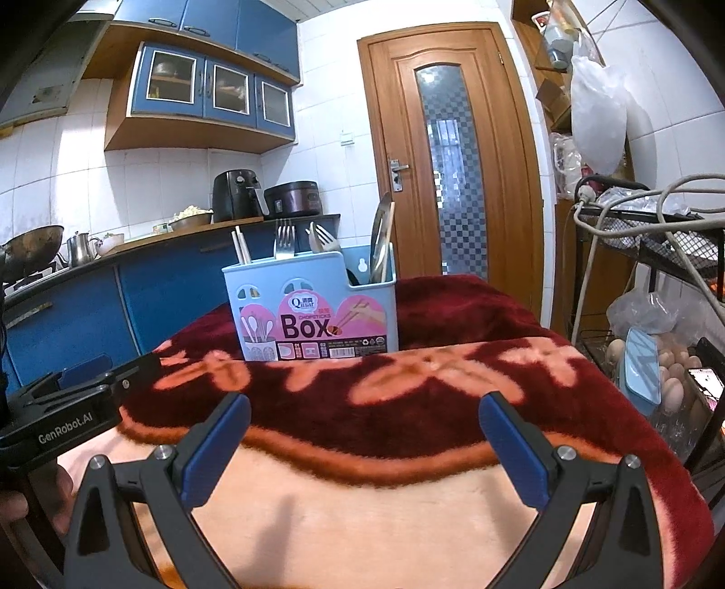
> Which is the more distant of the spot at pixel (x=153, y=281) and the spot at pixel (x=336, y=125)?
The spot at pixel (x=336, y=125)
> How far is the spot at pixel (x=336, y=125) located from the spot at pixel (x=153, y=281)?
1.329 metres
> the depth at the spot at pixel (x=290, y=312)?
0.281 metres
